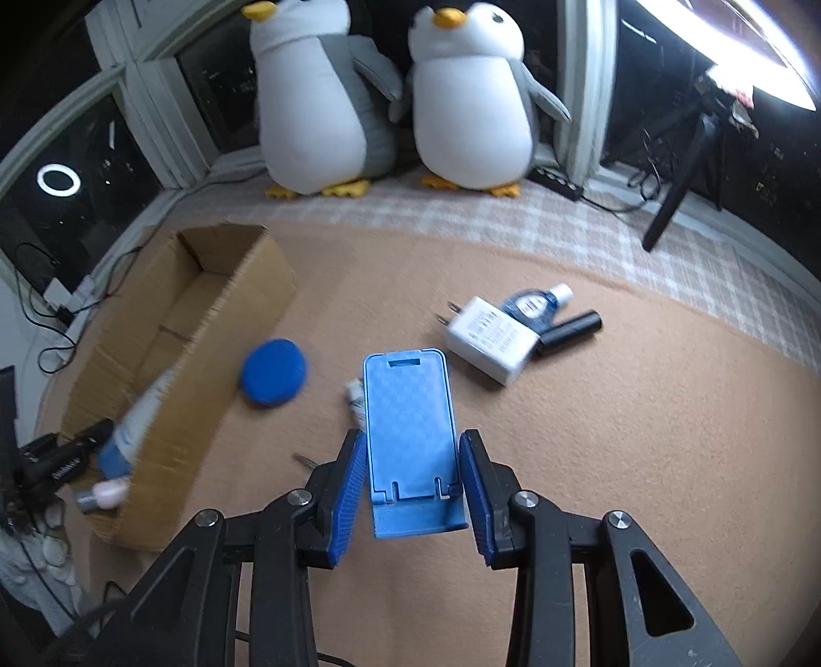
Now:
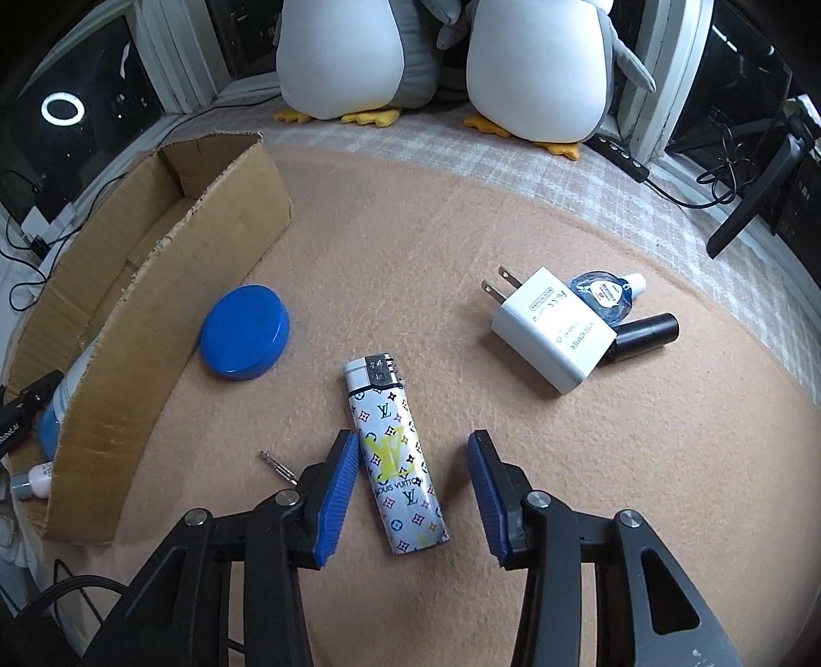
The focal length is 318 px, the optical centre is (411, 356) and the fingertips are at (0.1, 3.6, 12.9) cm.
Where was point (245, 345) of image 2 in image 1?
[275, 382]
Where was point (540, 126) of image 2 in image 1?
[479, 176]
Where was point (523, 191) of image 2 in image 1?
[470, 236]
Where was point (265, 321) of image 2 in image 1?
[287, 364]
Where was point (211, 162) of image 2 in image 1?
[226, 244]
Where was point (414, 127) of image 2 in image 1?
[382, 193]
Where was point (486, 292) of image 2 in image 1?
[440, 322]
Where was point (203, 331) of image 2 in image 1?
[242, 375]
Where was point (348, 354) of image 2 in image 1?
[350, 380]
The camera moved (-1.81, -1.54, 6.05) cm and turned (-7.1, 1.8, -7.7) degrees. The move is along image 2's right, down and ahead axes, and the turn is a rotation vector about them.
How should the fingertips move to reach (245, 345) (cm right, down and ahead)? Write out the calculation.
Same point in image 1: (275, 382)
Lens distortion: too large to triangulate
Depth by eye ≈ 13.8 cm
Right of the camera ≈ -8.0 cm
Down from the camera ≈ -0.5 cm
From the fingertips = (right, down, depth) - fingertips = (-8.0, -0.5, 13.8) - (0.1, 3.6, 12.9) = (-8.1, -4.1, 0.9) cm
Between the fingers? no
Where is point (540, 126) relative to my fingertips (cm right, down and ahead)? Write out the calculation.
Same point in image 1: (479, 176)
Lens distortion: too large to triangulate
Depth by eye ≈ 18.6 cm
Right of the camera ≈ 10.2 cm
Down from the camera ≈ -18.1 cm
From the fingertips = (right, down, depth) - fingertips = (10.2, -18.1, 18.6) - (0.1, 3.6, 12.9) = (10.1, -21.7, 5.7) cm
Between the fingers? no
